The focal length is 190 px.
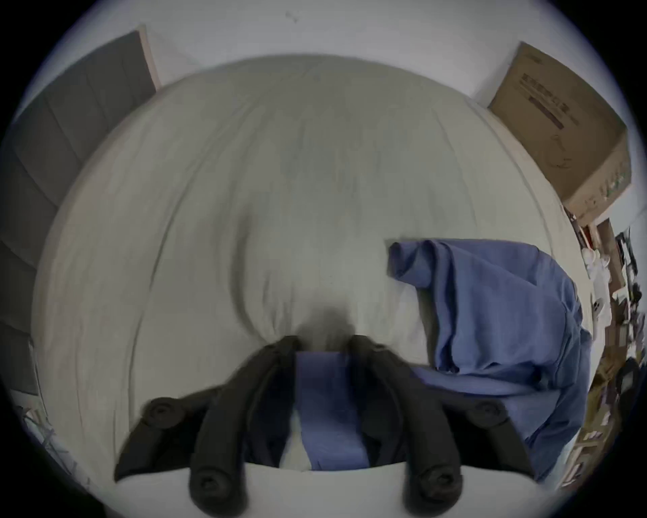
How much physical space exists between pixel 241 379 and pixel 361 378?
0.056m

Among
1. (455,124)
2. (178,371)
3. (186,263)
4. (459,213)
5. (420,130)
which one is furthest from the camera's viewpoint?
(455,124)

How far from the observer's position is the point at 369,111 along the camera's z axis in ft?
0.662

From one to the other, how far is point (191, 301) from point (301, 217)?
0.093m

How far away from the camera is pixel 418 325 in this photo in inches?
4.10

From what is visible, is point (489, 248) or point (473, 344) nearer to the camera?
point (473, 344)

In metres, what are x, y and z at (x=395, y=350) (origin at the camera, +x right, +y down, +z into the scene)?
(0.042, 0.052, 0.099)

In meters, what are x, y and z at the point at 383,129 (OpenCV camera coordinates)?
(0.070, -0.151, 0.183)

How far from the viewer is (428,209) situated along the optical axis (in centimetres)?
13.9

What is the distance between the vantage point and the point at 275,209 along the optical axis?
0.428ft

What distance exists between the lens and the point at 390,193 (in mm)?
142

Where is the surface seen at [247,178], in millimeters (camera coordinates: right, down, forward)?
(-63, -68, 142)

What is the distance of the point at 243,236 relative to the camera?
121 millimetres

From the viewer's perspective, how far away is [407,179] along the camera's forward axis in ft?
0.493

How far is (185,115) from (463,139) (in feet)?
1.502

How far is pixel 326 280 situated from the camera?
11.3 cm

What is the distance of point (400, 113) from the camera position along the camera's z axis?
0.210 m

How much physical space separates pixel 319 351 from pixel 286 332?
2.1cm

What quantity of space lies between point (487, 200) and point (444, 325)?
159mm

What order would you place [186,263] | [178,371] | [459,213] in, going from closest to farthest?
1. [178,371]
2. [186,263]
3. [459,213]

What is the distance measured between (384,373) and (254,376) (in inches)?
2.08

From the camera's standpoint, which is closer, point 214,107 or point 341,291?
point 341,291

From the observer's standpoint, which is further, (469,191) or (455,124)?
(455,124)
